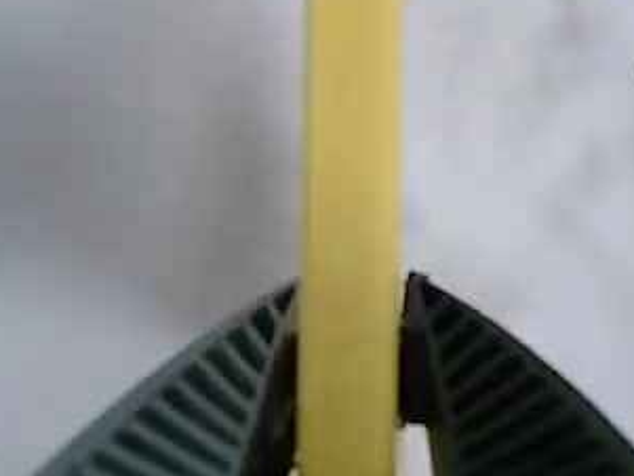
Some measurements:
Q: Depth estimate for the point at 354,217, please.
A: Roughly 0.100 m.
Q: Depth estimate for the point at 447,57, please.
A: Roughly 0.127 m.
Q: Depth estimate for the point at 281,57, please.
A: Roughly 0.128 m.
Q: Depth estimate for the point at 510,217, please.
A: Roughly 0.144 m.
